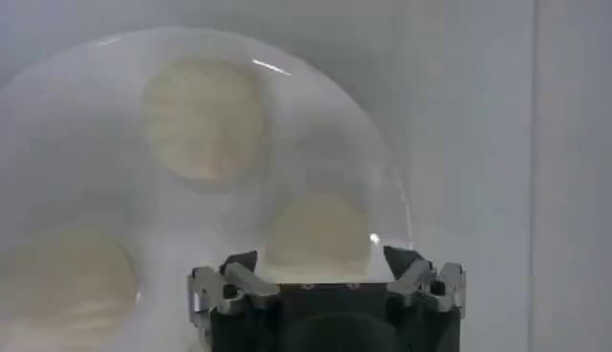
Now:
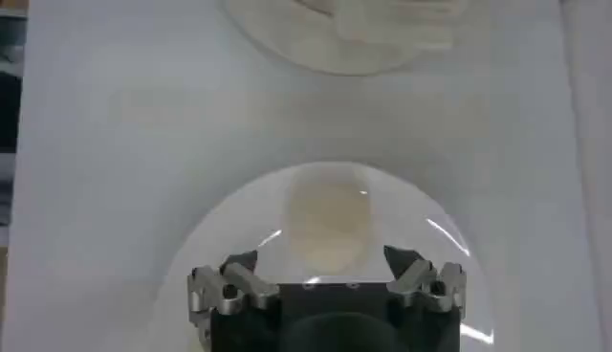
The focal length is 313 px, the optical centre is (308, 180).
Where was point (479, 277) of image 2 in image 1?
[401, 203]
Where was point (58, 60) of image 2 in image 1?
out of view
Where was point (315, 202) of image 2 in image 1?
[188, 88]
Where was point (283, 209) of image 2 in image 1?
[140, 93]
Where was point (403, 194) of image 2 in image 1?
[311, 88]
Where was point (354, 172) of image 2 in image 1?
[244, 51]
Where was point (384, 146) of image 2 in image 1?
[297, 30]
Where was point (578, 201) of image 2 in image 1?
[524, 126]
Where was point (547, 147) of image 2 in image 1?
[499, 59]
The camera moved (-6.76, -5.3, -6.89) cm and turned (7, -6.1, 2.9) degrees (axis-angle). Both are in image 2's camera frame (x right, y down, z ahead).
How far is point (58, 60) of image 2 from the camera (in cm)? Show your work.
Match in image 1: out of view, so can't triangulate
Estimated depth ≈ 28.8 cm
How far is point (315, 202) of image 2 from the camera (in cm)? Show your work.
Match in image 1: (188, 88)
Lens distortion: small
Corrected for the turn = (188, 88) rotated by (-7, 6.1, -2.9) degrees = (224, 136)
Shift in x = 224 - 315 = -91 px
Pixels from centre = 224 - 308 = -84 px
Depth = (focal length · move right - pixels from centre · move ahead) / shift = (313 · (-6.76) - (-84) · (-6.89)) / (-91) = (-2115.88 - 578.76) / (-91) = -2694.64 / (-91) = 29.6 cm
